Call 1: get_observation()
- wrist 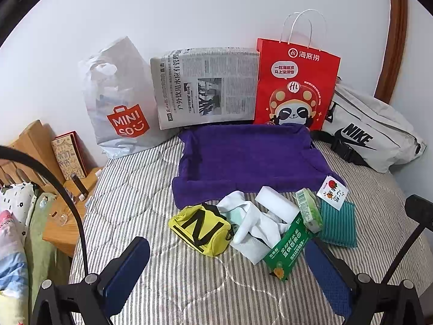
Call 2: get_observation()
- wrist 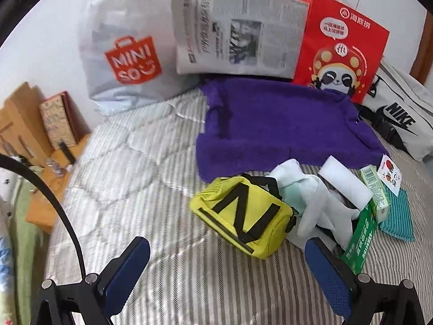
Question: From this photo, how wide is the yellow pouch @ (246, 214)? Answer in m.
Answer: 0.107 metres

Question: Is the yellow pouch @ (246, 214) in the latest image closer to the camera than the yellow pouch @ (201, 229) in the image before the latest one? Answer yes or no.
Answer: Yes

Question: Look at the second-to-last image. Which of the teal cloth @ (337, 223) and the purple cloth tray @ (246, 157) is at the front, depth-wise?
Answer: The teal cloth

